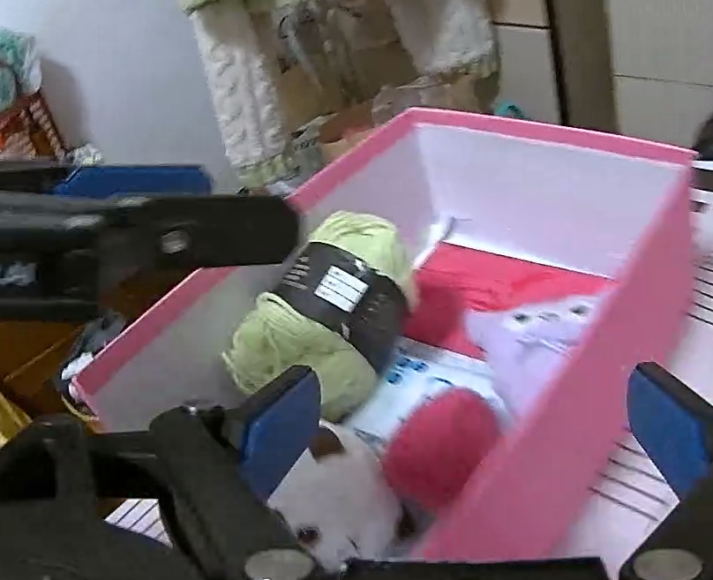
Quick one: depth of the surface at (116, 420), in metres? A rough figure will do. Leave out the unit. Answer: 0.33
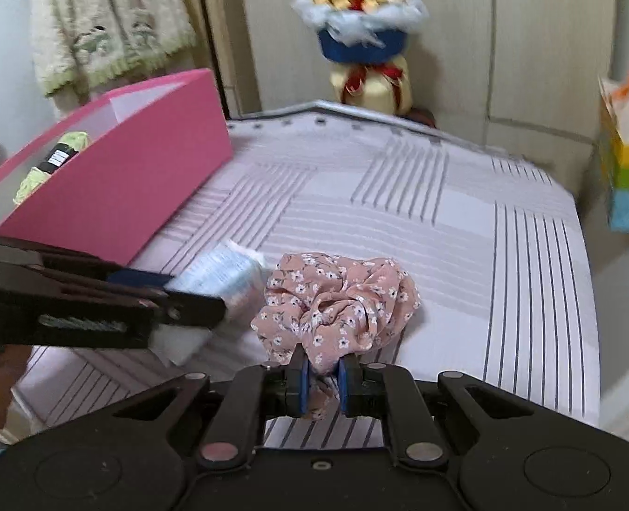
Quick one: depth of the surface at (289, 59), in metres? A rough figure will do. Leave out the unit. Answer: 0.94
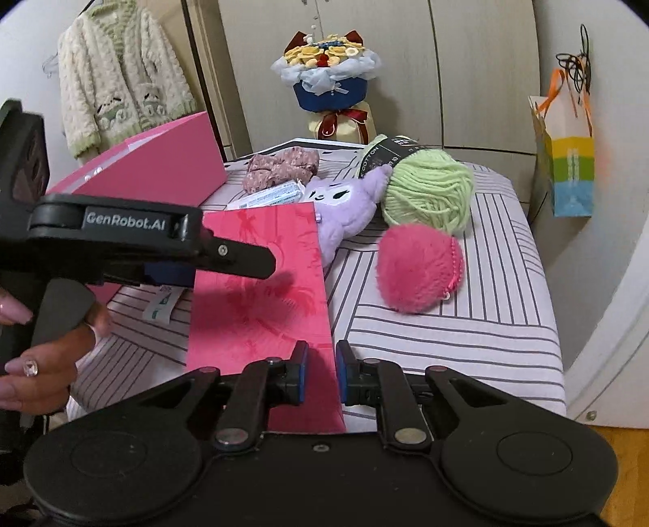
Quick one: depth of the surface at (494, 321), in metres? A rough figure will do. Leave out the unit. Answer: 0.17
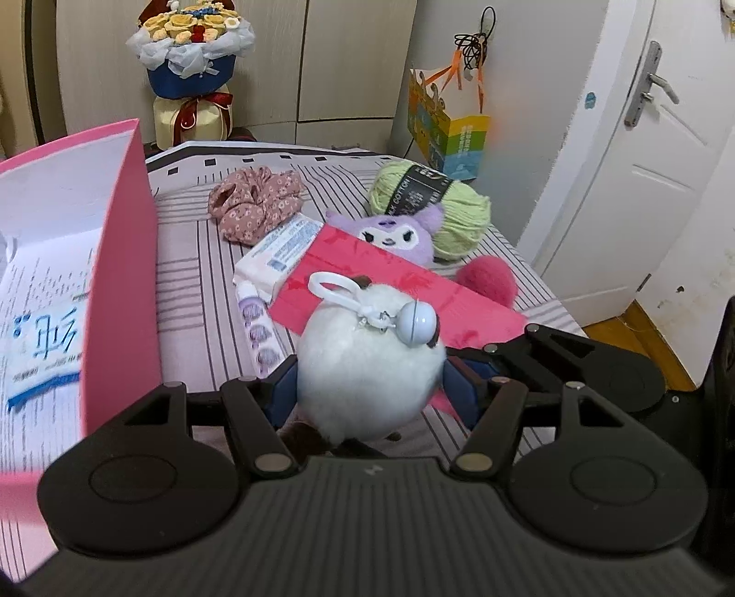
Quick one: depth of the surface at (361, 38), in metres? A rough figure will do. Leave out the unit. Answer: 0.84
